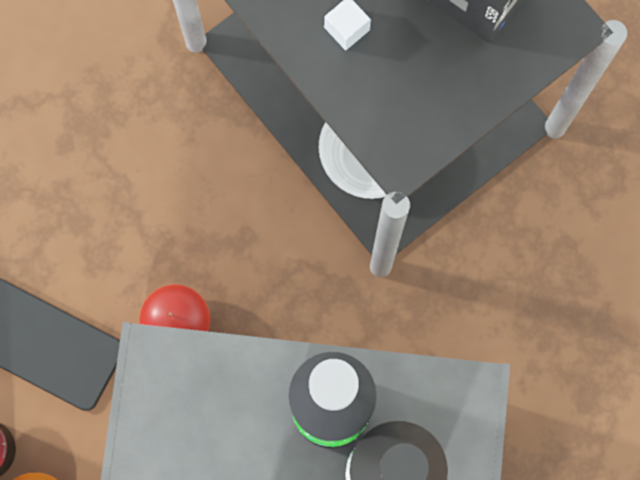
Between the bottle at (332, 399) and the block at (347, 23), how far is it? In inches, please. 14.6 inches.
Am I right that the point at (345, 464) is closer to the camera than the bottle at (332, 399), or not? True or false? False.
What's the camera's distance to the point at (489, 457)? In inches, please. 41.3 inches.
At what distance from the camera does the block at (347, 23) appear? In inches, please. 42.6 inches.
